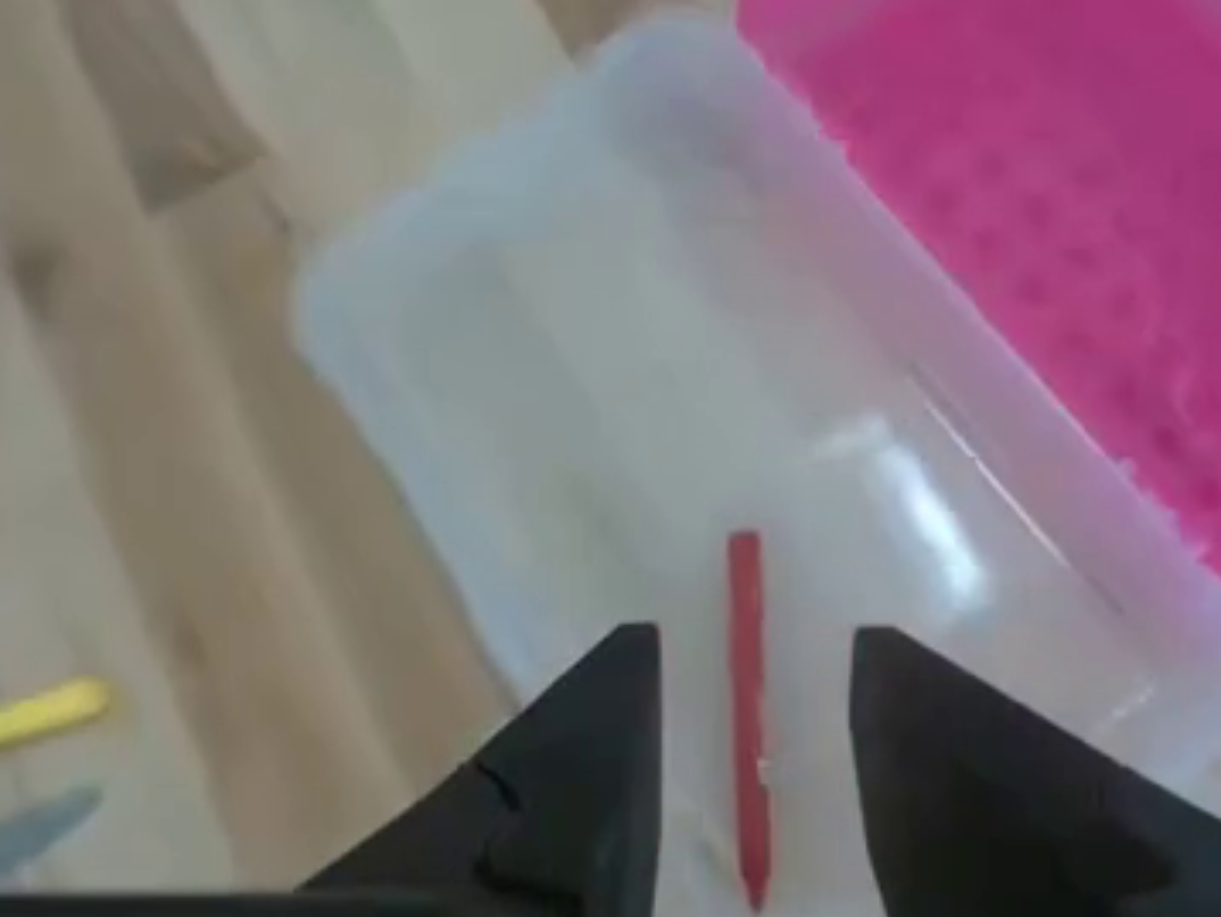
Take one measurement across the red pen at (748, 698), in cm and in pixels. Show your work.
Real size: about 8.9 cm
Endpoints: (743, 533), (756, 908)
Size in the image = sqrt((756 - 743)^2 + (908 - 533)^2) = 375 px
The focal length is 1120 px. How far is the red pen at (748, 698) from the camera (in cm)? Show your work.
Depth = focal length * real size / size in the image = 1120 * 8.9 / 375 = 26.6 cm
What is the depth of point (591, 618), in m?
0.281
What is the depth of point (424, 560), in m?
0.291
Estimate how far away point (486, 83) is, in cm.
32.8
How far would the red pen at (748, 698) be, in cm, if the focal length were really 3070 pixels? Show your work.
Depth = focal length * real size / size in the image = 3070 * 8.9 / 375 = 72.9 cm
